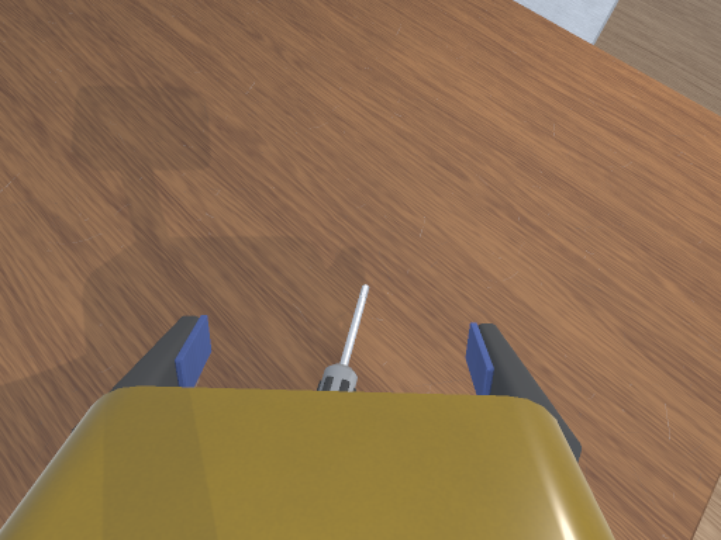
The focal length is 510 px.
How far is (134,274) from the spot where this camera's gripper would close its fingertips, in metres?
0.18

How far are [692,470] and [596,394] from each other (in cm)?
6.2

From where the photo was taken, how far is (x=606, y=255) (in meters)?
0.38

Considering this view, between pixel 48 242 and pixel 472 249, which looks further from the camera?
pixel 472 249

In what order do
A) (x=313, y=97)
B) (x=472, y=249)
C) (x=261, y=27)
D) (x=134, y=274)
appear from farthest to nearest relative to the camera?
(x=261, y=27)
(x=313, y=97)
(x=472, y=249)
(x=134, y=274)

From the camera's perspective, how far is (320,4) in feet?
1.76

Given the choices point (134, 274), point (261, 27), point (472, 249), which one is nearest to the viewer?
point (134, 274)

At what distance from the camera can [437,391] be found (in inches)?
11.44

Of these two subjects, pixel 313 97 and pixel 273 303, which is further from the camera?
pixel 313 97

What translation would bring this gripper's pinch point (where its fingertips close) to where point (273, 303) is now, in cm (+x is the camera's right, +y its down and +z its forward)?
(-4.5, -0.3, 13.1)

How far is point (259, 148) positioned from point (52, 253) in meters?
0.16

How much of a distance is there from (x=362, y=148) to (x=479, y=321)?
0.17 metres

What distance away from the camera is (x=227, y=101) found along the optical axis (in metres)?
0.41

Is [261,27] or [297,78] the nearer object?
[297,78]

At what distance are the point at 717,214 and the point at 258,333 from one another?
0.40 m

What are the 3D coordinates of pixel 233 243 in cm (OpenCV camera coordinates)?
(-8.3, -1.7, 32.9)

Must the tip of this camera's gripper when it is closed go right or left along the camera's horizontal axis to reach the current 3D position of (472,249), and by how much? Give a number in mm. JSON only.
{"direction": "right", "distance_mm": 88}

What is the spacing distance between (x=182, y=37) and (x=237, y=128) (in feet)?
0.44

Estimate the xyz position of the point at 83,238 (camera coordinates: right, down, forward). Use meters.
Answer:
(-0.171, -0.020, 0.313)

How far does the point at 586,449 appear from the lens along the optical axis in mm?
284

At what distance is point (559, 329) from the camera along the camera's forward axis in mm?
332

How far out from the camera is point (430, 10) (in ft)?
1.88

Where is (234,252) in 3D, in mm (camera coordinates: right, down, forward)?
(-81, -11, 326)

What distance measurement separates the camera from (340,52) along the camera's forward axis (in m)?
0.49

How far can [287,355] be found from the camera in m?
0.29

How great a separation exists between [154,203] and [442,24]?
388mm
